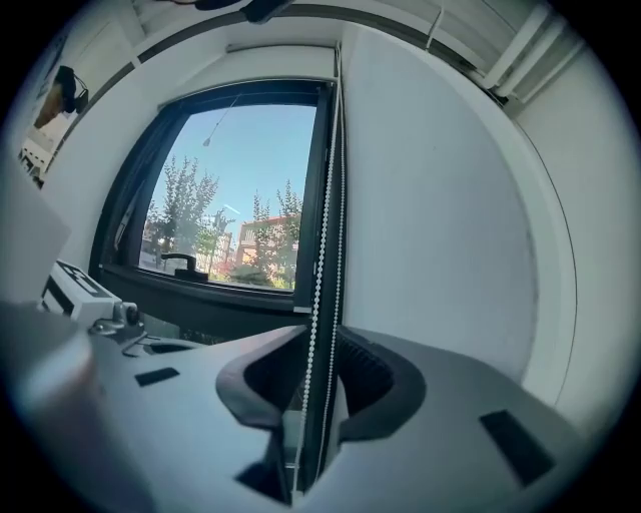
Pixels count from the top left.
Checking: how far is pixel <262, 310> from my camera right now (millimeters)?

Around 262 millimeters.

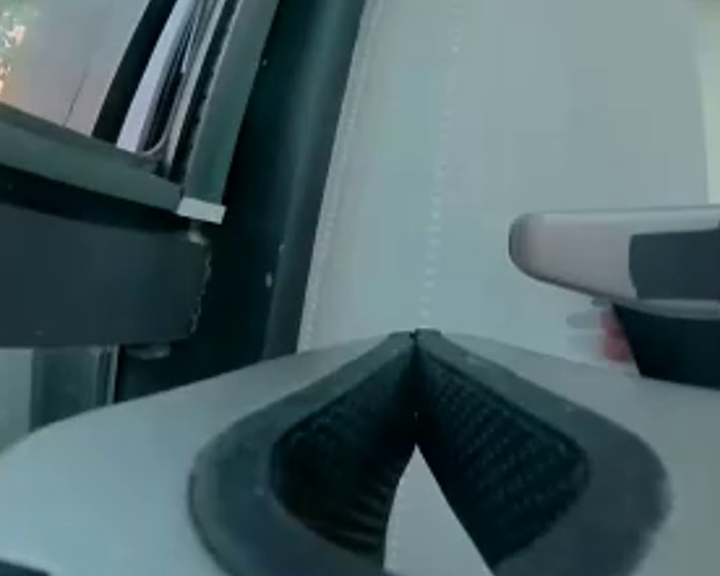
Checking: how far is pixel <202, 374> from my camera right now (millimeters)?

Around 255 millimeters.

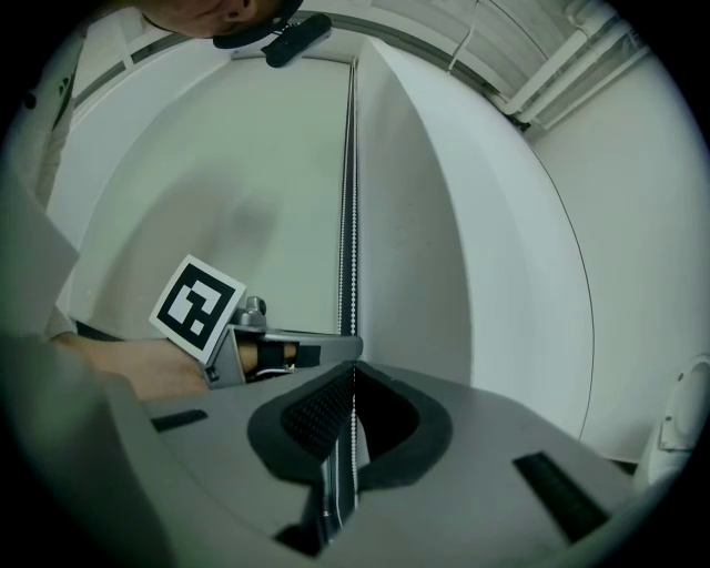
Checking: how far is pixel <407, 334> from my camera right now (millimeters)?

Around 146 millimeters.

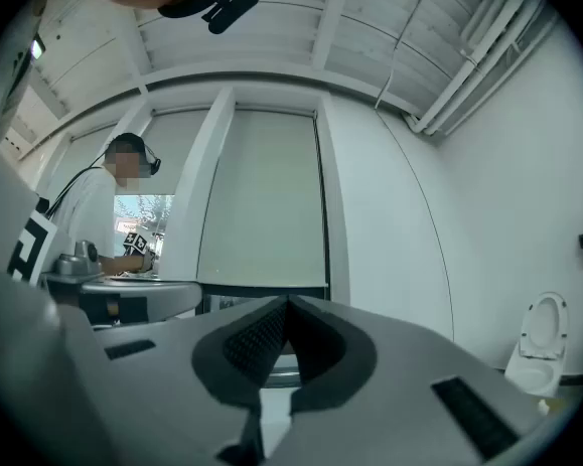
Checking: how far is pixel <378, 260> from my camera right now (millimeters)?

Around 692 millimeters.

